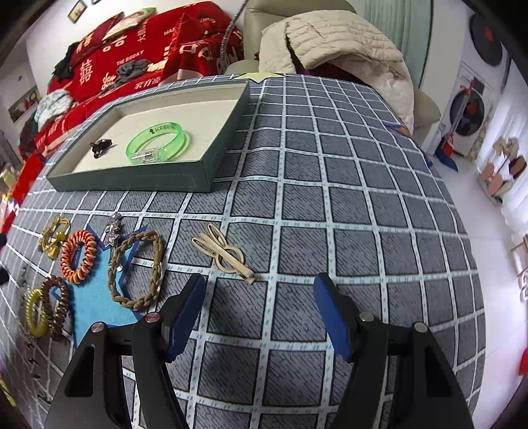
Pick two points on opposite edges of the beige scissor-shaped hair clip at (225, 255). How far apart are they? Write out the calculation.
Real size ≈ 1.9 cm
Endpoints: (216, 266), (235, 246)
Apparent size = √((235 − 216)² + (266 − 246)²) = 28 px
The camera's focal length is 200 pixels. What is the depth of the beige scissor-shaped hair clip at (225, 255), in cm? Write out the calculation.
Depth = focal length × real size ÷ apparent size = 200 × 1.9 ÷ 28 = 13.6 cm
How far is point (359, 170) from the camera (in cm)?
17.9
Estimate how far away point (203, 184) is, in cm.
16.2
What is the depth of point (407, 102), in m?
0.473
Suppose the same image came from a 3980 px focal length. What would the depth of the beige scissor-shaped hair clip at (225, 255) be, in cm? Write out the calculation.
Depth = focal length × real size ÷ apparent size = 3980 × 1.9 ÷ 28 = 270.1 cm
